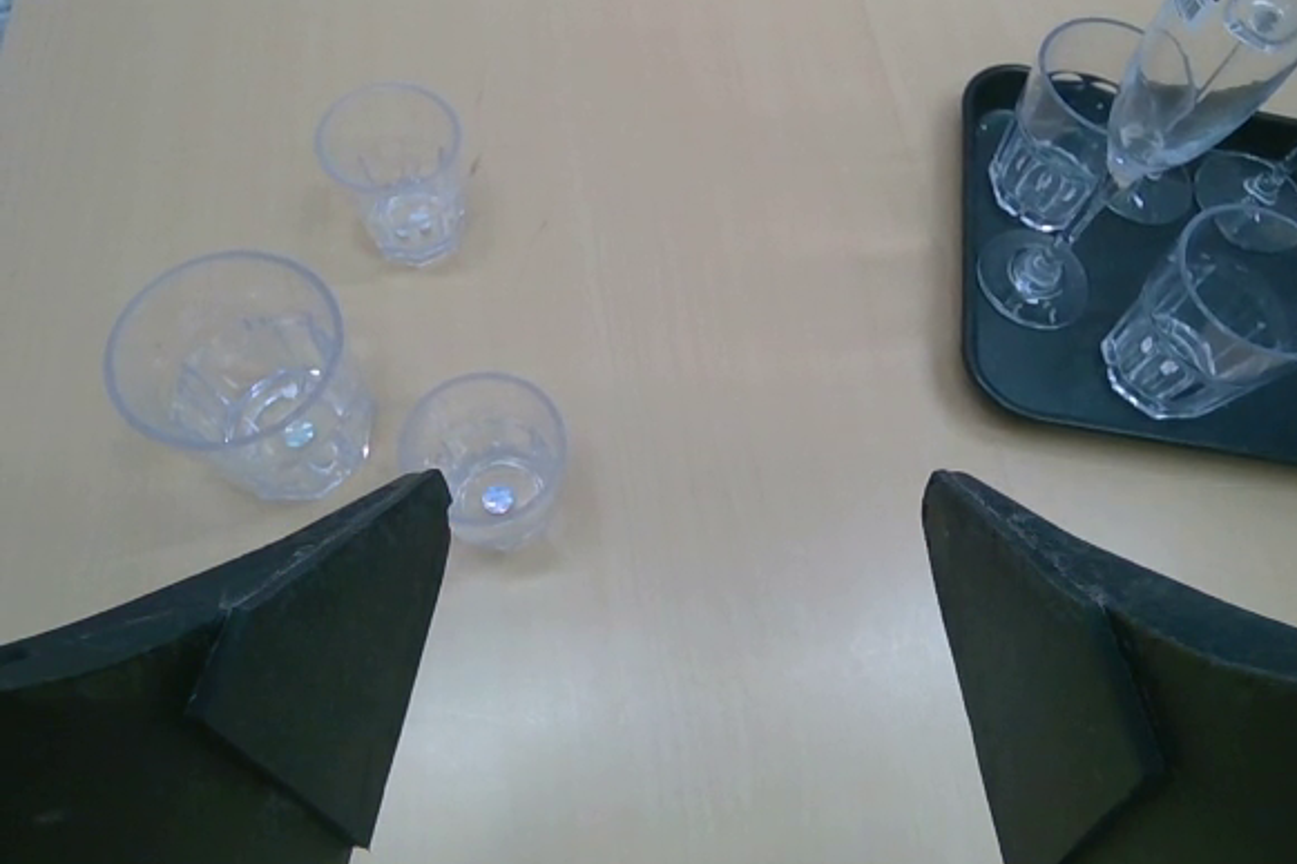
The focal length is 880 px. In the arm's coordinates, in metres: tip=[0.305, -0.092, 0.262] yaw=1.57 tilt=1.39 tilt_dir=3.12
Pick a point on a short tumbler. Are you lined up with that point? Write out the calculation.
Short tumbler: at (231, 369)
Where the gripper would land if lowered straight down: (642, 712)
Error right in the picture ≈ -0.197 m
Error up in the picture ≈ 0.147 m
Picture right, in the arm's axes = (cos(yaw), sin(yaw)) = (cos(1.57), sin(1.57)) = (0.001, 1.000)
Picture up, in the arm's axes = (-sin(yaw), cos(yaw)) = (-1.000, 0.001)
Move = error right * picture right + error up * picture up = -0.197 * (0.001, 1.000) + 0.147 * (-1.000, 0.001) = (-0.147, -0.197) m
New position = tip + move = (0.305, -0.092) + (-0.147, -0.197) = (0.158, -0.289) m
Length of the move = sqrt((-0.147)^2 + (-0.197)^2) = 0.246 m
Lined up (within 0.02 m)? 0.246 >= 0.02, so no
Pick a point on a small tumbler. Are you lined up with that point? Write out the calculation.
Small tumbler: at (389, 139)
Where the gripper would land if lowered straight down: (642, 712)
Error right in the picture ≈ -0.137 m
Error up in the picture ≈ 0.263 m
Picture right, in the arm's axes = (cos(yaw), sin(yaw)) = (cos(1.57), sin(1.57)) = (0.001, 1.000)
Picture up, in the arm's axes = (-sin(yaw), cos(yaw)) = (-1.000, 0.001)
Move = error right * picture right + error up * picture up = -0.137 * (0.001, 1.000) + 0.263 * (-1.000, 0.001) = (-0.263, -0.137) m
New position = tip + move = (0.305, -0.092) + (-0.263, -0.137) = (0.042, -0.229) m
Length of the move = sqrt((-0.263)^2 + (-0.137)^2) = 0.297 m
Lined up (within 0.02 m)? 0.297 >= 0.02, so no
